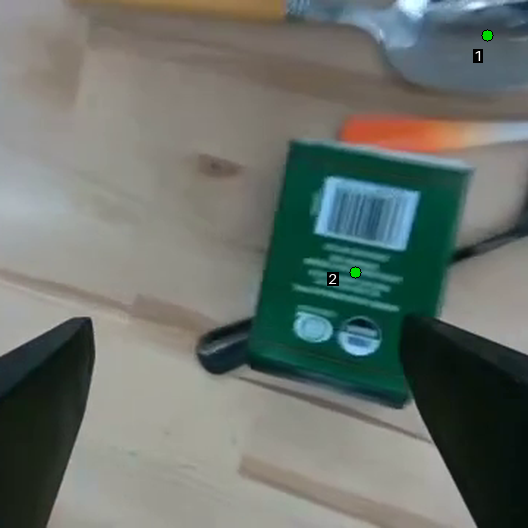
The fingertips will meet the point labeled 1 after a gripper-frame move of 0.077 m to the right, 0.070 m up and 0.071 m forward.
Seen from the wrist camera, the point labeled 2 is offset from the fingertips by 0.036 m to the right.
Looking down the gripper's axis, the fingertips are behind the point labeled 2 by 0.051 m.
